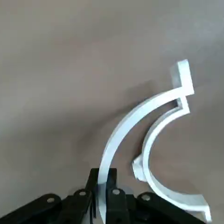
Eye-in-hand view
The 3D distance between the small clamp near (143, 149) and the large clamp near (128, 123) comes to 3 inches.
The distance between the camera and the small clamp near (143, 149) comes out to 8 inches.
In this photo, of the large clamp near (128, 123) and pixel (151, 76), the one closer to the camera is the large clamp near (128, 123).
